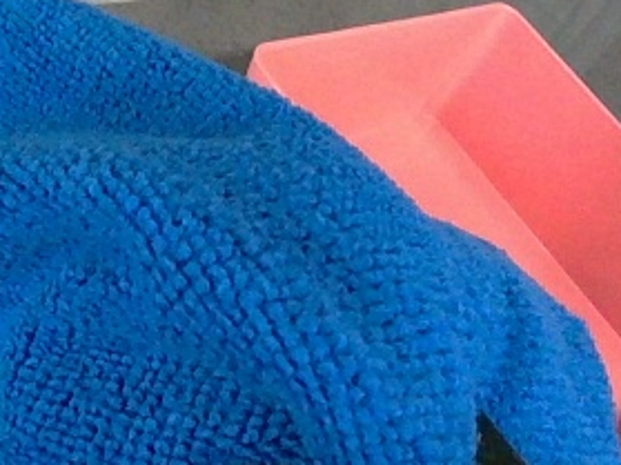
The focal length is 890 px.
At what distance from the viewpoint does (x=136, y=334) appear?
99mm

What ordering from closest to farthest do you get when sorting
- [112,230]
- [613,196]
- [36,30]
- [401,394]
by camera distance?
[401,394] → [112,230] → [36,30] → [613,196]

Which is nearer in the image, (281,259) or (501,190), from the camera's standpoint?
(281,259)

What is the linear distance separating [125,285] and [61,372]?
21mm

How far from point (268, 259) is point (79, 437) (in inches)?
1.65

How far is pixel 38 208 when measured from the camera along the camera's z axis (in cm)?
10.5

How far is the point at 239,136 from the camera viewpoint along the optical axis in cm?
11.3

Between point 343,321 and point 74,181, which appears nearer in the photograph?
point 343,321

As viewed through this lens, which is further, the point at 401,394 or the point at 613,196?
the point at 613,196

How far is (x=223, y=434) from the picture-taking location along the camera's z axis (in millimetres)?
92

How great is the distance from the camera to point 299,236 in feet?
0.283

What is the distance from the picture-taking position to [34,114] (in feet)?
0.445

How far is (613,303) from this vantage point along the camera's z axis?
62.4 cm

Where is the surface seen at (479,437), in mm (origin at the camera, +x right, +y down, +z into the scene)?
(17, 20, 86)

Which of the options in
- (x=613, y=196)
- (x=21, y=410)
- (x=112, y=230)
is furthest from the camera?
(x=613, y=196)

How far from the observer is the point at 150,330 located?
0.316 feet

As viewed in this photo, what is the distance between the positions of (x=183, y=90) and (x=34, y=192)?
32 millimetres

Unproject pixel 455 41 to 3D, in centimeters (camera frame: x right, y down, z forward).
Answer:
(10.3, -13.5, 63.0)

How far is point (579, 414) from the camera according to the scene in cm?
11.4

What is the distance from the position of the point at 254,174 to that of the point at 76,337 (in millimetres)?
32

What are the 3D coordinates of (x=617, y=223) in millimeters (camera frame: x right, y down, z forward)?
(211, -6, 608)

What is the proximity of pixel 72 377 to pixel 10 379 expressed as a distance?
0.014m
